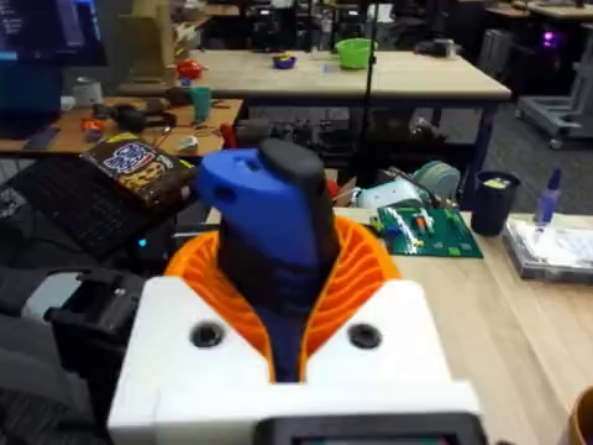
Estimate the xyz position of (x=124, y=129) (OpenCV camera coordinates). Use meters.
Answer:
(-0.660, -0.358, 1.694)

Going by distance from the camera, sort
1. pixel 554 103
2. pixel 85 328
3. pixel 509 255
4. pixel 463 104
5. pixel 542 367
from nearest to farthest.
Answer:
1. pixel 85 328
2. pixel 542 367
3. pixel 509 255
4. pixel 463 104
5. pixel 554 103

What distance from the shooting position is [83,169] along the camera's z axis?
1067 mm

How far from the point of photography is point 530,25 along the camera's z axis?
490.7 centimetres

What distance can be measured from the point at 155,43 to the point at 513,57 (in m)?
4.160

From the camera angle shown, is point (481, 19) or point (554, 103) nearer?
point (554, 103)

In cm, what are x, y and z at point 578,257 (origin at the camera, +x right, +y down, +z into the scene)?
(46.1, 5.8, 76.6)

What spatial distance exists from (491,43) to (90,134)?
488.2 centimetres

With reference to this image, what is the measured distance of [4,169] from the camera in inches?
118.52

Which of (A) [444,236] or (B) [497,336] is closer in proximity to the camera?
(B) [497,336]

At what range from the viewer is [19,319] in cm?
36.7

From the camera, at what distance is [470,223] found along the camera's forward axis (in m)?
0.914

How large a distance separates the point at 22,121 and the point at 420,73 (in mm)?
2019

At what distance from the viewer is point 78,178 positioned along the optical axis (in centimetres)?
104.4

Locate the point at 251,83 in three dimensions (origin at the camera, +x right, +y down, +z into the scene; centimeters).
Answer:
(-24.2, -74.4, 239.6)

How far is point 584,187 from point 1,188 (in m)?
3.930

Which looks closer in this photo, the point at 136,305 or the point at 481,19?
the point at 136,305

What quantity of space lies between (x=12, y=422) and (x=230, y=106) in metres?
1.478

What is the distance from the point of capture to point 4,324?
37.5 centimetres

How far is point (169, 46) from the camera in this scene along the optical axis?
2.462 metres

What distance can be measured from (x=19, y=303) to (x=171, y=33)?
7.999 ft

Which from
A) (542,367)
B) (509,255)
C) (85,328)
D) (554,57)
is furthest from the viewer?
(554,57)

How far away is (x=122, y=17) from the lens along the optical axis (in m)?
2.280
